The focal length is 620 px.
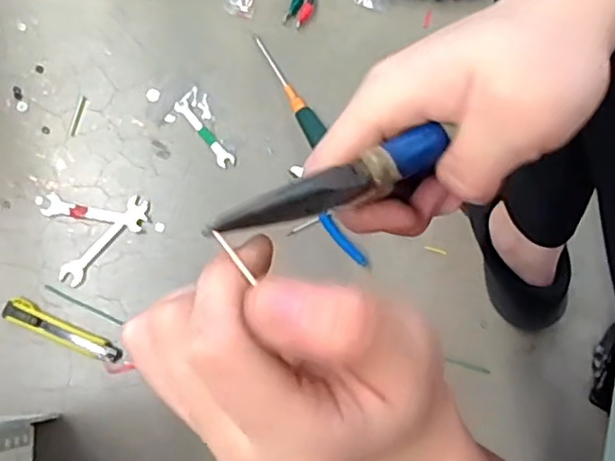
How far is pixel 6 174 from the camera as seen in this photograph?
86.8 cm

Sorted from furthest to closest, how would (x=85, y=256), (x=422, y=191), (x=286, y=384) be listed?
1. (x=85, y=256)
2. (x=422, y=191)
3. (x=286, y=384)

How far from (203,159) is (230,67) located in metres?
0.14

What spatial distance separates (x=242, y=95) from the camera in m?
0.87

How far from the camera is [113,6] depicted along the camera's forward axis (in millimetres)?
912

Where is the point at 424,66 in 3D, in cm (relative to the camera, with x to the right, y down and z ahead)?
(4.5, -6.3, 23.2)

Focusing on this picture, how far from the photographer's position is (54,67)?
0.90 meters

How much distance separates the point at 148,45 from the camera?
35.45 inches

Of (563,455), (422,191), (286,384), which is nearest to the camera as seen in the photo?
(286,384)

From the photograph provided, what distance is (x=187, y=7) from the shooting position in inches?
36.00

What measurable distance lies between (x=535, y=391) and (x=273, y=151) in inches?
18.50

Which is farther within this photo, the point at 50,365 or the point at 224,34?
the point at 224,34

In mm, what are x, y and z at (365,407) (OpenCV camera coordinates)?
(18, 56, 194)

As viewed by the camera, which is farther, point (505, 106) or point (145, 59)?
point (145, 59)

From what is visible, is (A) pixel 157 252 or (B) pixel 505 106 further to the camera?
(A) pixel 157 252

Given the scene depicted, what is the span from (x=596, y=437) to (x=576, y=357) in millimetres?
100

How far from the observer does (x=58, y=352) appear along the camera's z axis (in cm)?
81.2

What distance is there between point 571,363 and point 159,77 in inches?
26.79

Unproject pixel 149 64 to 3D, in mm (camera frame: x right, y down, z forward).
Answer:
(-223, -237, 893)

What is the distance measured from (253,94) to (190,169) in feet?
0.45

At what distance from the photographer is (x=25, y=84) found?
89.9cm

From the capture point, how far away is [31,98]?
895 millimetres

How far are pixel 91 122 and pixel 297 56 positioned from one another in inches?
12.03
